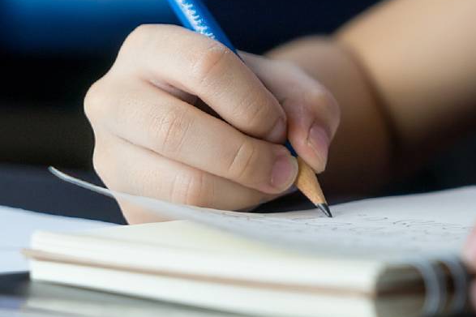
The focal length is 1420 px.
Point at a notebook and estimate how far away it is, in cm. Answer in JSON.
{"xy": [282, 260], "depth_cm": 32.2}
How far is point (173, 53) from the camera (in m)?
0.43
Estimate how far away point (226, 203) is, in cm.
43.1
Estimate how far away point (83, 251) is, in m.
0.35
